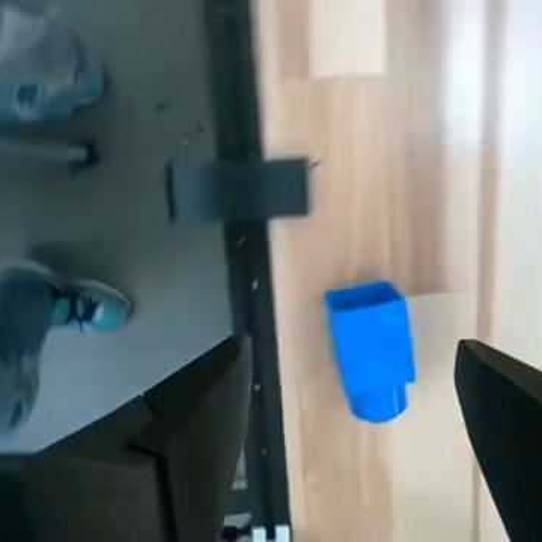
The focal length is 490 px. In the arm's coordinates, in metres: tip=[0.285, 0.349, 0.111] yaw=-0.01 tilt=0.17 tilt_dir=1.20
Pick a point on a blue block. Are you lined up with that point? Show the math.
Blue block: at (366, 307)
Spot straight below the gripper: (316, 262)
Error right in the image ≈ 0.018 m
Error up in the image ≈ -0.014 m
Image right, in the arm's axes = (cos(yaw), sin(yaw)) = (cos(-0.01), sin(-0.01)) = (1.000, -0.010)
Image up, in the arm's axes = (-sin(yaw), cos(yaw)) = (0.010, 1.000)
Move = error right × image right + error up × image up = 0.018 × (1.000, -0.010) + (-0.014) × (0.010, 1.000) = (0.018, -0.014) m
Goal = tip + move = (0.285, 0.349) + (0.018, -0.014) = (0.303, 0.335) m
Distance to move = √(0.018² + (-0.014)²) = 0.023 m
Lined up (within 0.02 m)? 0.023 ≥ 0.02, so no
